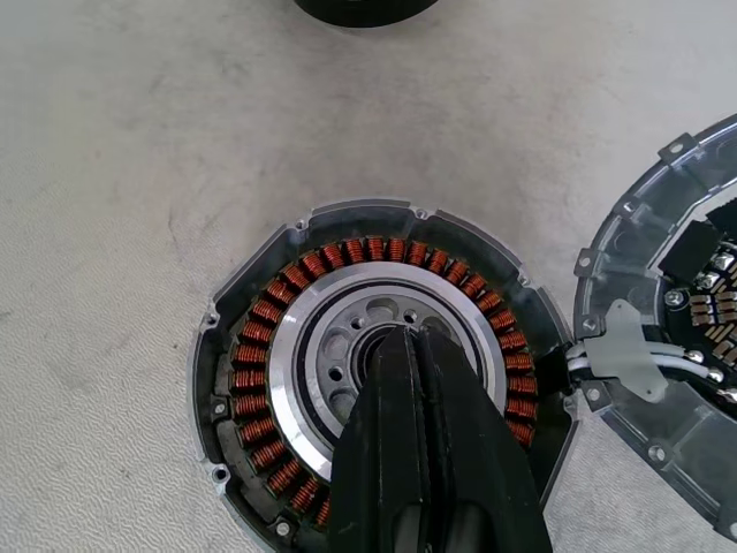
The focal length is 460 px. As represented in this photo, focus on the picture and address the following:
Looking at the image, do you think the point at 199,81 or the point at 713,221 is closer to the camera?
the point at 713,221

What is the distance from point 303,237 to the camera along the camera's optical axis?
11.2 centimetres

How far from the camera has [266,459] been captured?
0.093 m

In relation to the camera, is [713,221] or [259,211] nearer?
[713,221]

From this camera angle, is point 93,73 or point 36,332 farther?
point 93,73

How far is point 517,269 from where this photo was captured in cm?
11.6

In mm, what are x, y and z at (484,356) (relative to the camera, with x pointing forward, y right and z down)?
(106, 29, 19)

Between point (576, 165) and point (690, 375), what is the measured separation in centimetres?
11.4

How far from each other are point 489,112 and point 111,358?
0.165m

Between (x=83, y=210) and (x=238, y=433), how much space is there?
9.1 centimetres

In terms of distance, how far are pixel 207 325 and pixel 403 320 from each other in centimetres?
4.5

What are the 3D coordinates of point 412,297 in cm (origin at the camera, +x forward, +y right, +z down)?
(10.7, 1.2, 0.6)

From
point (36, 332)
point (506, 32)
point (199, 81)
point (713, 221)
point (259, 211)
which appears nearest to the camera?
point (713, 221)

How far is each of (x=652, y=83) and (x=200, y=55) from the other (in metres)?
0.207

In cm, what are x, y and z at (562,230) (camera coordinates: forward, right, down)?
(16.6, 7.4, -1.6)

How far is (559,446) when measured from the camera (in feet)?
0.322

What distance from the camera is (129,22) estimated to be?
0.179 meters

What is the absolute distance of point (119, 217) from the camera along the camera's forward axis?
141 millimetres

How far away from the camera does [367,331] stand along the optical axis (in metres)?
0.104

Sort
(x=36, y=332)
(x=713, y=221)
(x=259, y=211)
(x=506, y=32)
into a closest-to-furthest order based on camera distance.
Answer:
(x=713, y=221) < (x=36, y=332) < (x=259, y=211) < (x=506, y=32)

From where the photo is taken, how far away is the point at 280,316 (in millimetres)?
103

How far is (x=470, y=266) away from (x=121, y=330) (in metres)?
0.097

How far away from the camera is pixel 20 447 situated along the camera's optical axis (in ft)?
0.357
